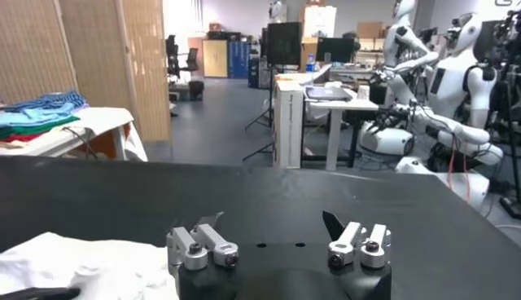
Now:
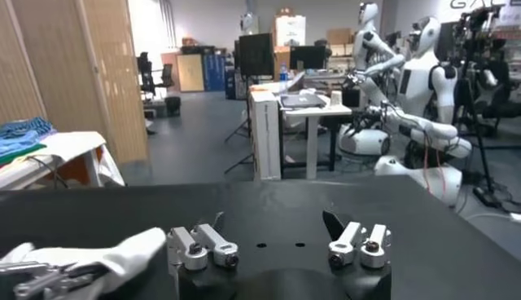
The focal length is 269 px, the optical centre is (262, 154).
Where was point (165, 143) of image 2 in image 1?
[187, 126]
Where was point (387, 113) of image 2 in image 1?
[415, 112]
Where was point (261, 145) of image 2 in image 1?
[283, 134]
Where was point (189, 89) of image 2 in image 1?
[212, 74]
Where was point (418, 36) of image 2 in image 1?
[457, 33]
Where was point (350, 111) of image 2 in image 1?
[377, 107]
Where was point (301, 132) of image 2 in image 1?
[322, 125]
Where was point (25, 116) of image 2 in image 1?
[60, 90]
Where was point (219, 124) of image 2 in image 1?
[240, 111]
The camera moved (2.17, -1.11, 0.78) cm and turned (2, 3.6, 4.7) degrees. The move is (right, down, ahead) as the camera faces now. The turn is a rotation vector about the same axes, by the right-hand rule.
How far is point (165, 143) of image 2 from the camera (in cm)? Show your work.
In image 1: (187, 126)
Lens distortion: small
Corrected for the turn = (187, 126) rotated by (-2, -3.6, -4.7) degrees = (167, 142)
Parallax in x = 167 - 165 = 2 px, too small to triangulate
Depth by eye ≈ 365.7 cm
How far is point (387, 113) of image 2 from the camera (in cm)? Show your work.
In image 1: (415, 112)
Lens distortion: small
Corrected for the turn = (415, 112) rotated by (-2, -3.6, -4.7) degrees = (389, 112)
Parallax in x = 389 - 387 = 2 px, too small to triangulate
Depth by eye ≈ 156.9 cm
